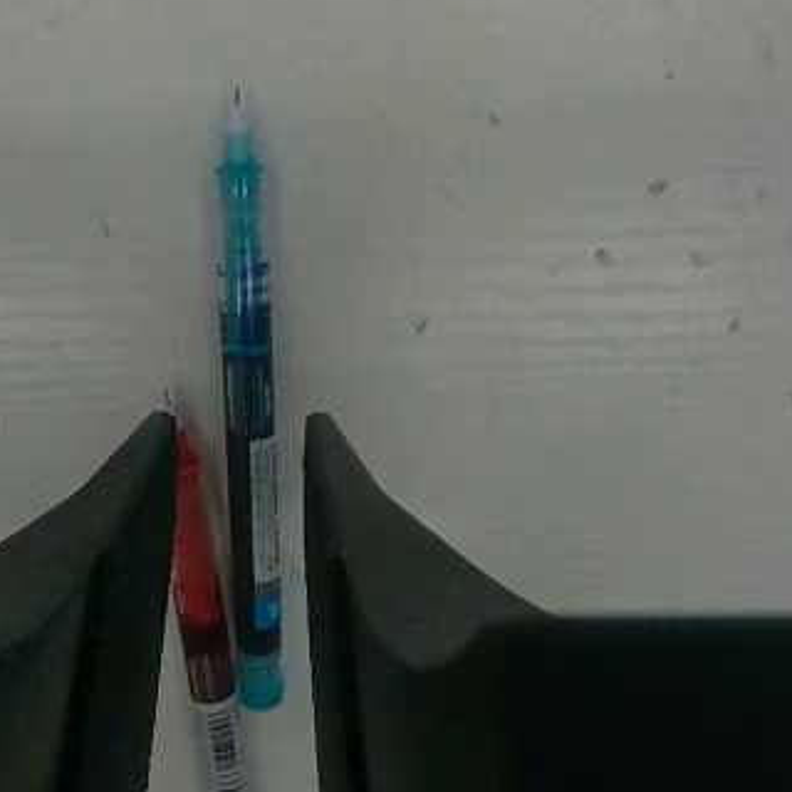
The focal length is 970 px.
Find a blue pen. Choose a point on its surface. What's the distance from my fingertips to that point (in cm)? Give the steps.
Where the fingertips would meet: at (228, 483), depth ≈ 14.8 cm
Blue pen: at (248, 298), depth ≈ 17.7 cm
Forward = object depth − fingertip depth = 17.7 − 14.8 = 2.9 cm
Right of the fingertips ≈ 0.2 cm
Down from the fingertips ≈ -2.9 cm
Straight-line distance = √(forward² + right² + down²) = √(2.9² + 0.2² + (-2.9)²) = 4.1 cm
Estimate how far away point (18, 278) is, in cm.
18.1
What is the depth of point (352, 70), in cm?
17.2
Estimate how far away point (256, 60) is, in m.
0.172
